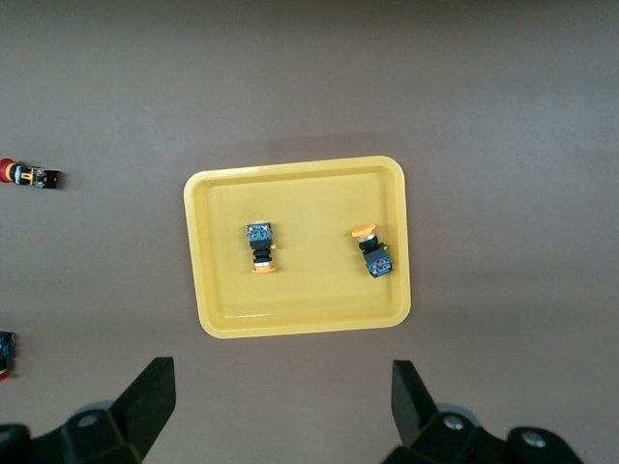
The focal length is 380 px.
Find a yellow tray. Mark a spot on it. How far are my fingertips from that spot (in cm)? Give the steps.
Where the fingertips would meet: pixel (287, 369), depth ≈ 16.4 cm
Yellow tray: pixel (301, 301), depth ≈ 61.1 cm
Ahead = object depth - fingertip depth = 61.1 - 16.4 = 44.7 cm
Right of the fingertips ≈ -0.7 cm
Down from the fingertips ≈ 5.1 cm
Total distance = √(ahead² + right² + down²) = √(44.7² + (-0.7)² + 5.1²) = 45.0 cm
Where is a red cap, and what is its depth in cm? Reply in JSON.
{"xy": [6, 170], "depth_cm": 56.7}
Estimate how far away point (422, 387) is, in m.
0.127
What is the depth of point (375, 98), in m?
0.568
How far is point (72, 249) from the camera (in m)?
0.613
